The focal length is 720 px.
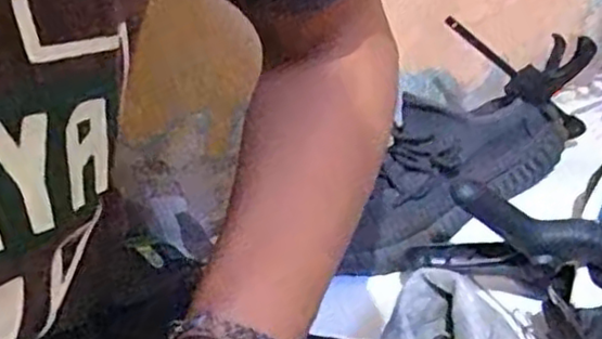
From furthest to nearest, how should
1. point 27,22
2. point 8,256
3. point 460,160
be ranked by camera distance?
point 460,160 → point 8,256 → point 27,22

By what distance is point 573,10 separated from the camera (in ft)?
2.381

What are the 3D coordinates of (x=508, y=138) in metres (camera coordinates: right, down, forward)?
(0.187, -0.028, 0.638)

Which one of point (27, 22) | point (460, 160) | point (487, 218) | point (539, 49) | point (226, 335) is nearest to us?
point (27, 22)

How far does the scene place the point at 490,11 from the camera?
2.181 feet

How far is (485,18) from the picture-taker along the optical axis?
2.194 ft

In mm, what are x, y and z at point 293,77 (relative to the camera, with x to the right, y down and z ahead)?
(-3, -45, 352)

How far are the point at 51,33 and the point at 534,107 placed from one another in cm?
51.7

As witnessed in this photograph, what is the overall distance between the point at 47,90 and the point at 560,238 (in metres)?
0.387

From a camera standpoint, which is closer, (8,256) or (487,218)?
(8,256)

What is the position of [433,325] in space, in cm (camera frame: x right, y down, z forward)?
(8.4, 10.0, 45.6)

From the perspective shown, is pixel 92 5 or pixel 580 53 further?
pixel 580 53

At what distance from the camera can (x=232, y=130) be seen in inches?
23.98

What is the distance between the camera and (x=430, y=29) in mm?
668

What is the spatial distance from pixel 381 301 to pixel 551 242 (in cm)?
14.7

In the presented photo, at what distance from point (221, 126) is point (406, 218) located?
0.560 feet

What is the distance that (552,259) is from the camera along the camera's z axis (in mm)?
507

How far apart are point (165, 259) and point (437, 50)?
378mm

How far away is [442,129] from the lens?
24.14 inches

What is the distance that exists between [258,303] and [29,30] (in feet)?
0.457

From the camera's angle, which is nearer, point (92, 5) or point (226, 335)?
point (92, 5)

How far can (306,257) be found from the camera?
32.0cm

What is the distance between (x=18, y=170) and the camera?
8.98 inches
